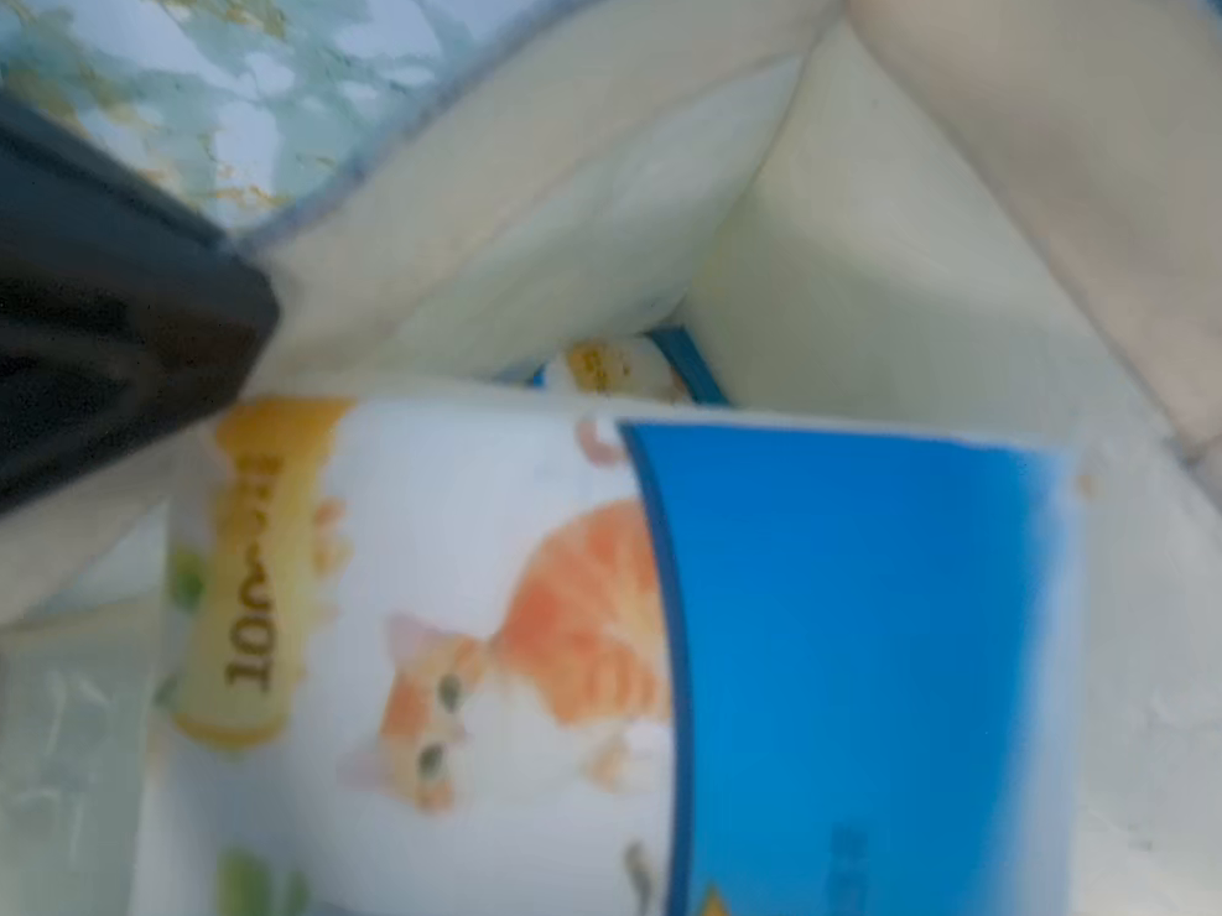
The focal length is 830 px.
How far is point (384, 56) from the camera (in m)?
0.363
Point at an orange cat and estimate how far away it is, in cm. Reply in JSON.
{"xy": [521, 712], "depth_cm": 7.6}
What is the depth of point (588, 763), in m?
0.074
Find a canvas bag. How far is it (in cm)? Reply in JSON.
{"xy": [893, 134], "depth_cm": 12.6}
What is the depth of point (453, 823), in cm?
7.4
